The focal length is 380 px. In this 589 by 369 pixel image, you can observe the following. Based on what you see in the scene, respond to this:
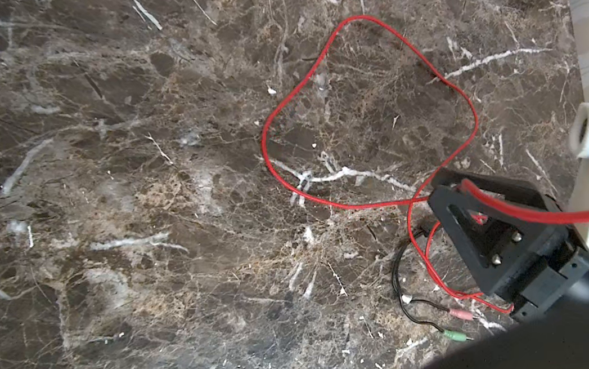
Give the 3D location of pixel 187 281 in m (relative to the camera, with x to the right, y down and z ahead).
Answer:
(-0.077, 0.068, 0.290)

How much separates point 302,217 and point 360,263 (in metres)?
0.072

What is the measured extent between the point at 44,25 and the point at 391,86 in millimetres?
289

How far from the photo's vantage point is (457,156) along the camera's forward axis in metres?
0.424

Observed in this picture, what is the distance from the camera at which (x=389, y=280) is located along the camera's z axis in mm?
361

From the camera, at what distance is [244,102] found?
0.328 m

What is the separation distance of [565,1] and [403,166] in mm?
448

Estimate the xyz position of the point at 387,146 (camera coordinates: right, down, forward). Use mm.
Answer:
(97, -35, 383)

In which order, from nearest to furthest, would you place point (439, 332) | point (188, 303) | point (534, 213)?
1. point (534, 213)
2. point (188, 303)
3. point (439, 332)

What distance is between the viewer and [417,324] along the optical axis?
36.7 centimetres

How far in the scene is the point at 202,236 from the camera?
29.9 cm

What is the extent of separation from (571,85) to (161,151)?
0.601m

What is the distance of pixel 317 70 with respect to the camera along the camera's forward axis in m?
0.362

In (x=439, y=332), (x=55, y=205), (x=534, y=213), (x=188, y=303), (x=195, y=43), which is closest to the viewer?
(x=534, y=213)

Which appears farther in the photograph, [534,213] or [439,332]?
[439,332]

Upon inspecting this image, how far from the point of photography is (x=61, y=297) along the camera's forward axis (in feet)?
0.853

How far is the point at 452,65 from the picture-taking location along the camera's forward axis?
44.2 centimetres

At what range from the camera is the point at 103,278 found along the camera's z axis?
0.270 metres

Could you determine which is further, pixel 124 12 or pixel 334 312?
pixel 334 312

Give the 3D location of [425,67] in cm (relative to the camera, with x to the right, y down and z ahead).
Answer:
(15.1, -12.3, 42.2)

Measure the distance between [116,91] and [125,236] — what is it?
3.79 inches

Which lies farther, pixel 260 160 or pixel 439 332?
pixel 439 332

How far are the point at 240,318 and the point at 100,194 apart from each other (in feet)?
0.423
